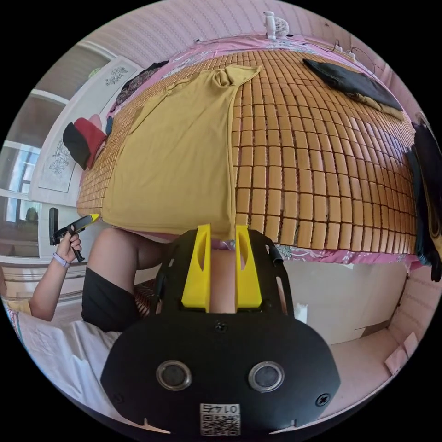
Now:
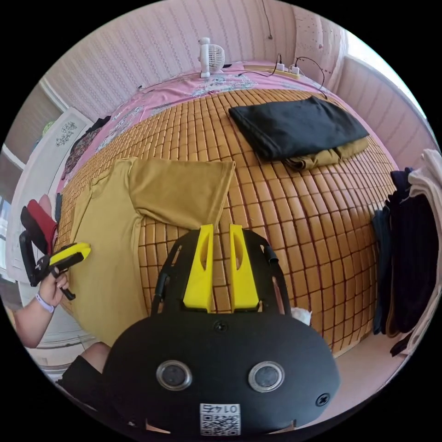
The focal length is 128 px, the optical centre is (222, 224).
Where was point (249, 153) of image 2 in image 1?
[321, 82]
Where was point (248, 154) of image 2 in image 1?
[320, 82]
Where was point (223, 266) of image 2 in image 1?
[311, 122]
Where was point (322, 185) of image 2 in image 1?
[370, 114]
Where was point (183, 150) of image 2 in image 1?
[269, 70]
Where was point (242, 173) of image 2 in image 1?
[318, 88]
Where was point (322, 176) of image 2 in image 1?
[370, 110]
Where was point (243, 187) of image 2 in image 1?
[319, 93]
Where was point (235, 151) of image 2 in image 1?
[311, 78]
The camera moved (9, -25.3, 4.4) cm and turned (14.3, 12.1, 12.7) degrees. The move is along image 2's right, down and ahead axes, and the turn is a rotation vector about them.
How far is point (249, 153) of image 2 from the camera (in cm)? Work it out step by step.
In image 1: (321, 82)
Lens distortion: too large to triangulate
Depth by eye: about 26.0 cm
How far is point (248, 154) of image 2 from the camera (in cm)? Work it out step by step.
In image 1: (320, 82)
Lens distortion: too large to triangulate
Depth by eye: about 25.9 cm
